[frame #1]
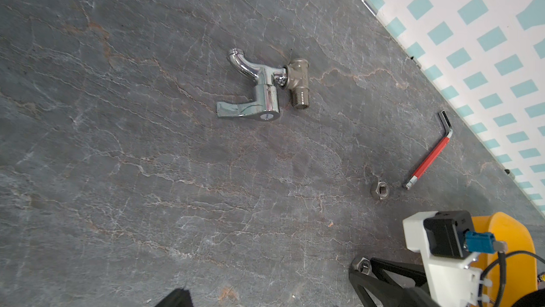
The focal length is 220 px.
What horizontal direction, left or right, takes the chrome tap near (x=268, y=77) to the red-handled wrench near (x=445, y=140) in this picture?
right

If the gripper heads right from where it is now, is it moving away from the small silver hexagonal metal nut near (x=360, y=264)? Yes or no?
no

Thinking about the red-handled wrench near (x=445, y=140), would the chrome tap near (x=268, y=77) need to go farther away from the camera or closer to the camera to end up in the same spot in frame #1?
farther

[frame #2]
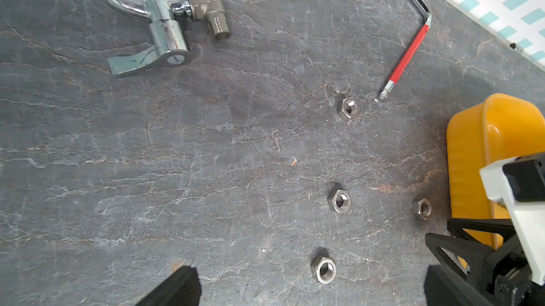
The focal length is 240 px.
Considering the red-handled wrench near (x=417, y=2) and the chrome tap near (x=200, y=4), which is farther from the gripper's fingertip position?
red-handled wrench

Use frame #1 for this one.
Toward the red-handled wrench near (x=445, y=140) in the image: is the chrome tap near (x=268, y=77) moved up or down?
down

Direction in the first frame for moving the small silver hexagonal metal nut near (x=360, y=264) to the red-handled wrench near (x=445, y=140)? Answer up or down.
up

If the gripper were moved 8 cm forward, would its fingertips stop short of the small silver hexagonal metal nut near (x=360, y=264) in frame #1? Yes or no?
yes

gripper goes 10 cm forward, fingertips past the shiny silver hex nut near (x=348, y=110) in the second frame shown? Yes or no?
no

